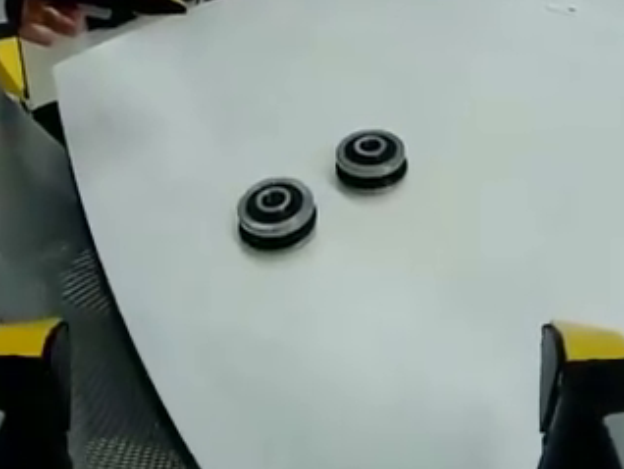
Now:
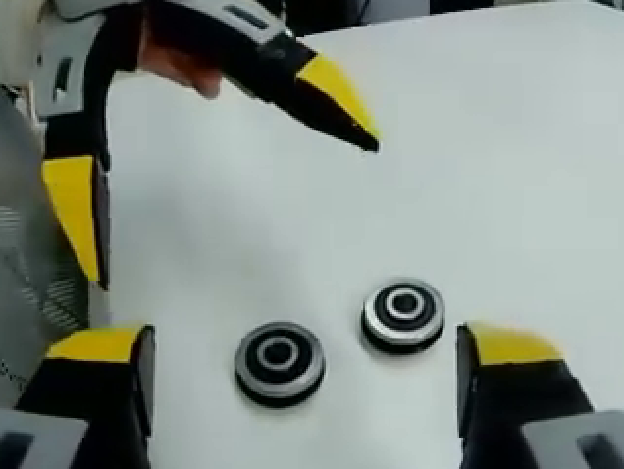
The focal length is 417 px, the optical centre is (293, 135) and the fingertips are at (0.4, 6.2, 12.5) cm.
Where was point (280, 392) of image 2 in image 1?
[281, 230]
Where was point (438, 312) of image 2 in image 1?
[399, 151]
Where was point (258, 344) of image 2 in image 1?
[255, 196]
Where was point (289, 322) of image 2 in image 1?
[278, 177]
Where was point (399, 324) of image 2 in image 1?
[367, 160]
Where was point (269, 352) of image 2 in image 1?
[266, 199]
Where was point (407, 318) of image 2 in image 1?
[373, 155]
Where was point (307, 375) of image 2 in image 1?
[301, 213]
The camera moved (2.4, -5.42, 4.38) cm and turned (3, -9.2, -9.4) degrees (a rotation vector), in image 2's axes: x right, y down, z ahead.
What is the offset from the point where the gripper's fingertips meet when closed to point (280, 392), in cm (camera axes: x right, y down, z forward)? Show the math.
Match in image 1: (281, 230)
Lens distortion: too large to triangulate
Depth ≈ 15.7 cm
Right of the camera ≈ -0.6 cm
Down from the camera ≈ 11.2 cm
Offset = (right, down, depth) − fingertips = (-0.6, 11.2, 15.7) − (0.4, 6.2, 12.5) = (-1.0, 5.0, 3.2) cm
Between the fingers? no
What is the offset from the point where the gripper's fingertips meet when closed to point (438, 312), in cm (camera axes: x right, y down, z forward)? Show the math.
Match in image 1: (399, 151)
Lens distortion: too large to triangulate
Depth ≈ 18.3 cm
Right of the camera ≈ 7.1 cm
Down from the camera ≈ 8.7 cm
Offset = (right, down, depth) − fingertips = (7.1, 8.7, 18.3) − (0.4, 6.2, 12.5) = (6.7, 2.5, 5.8) cm
Between the fingers? no
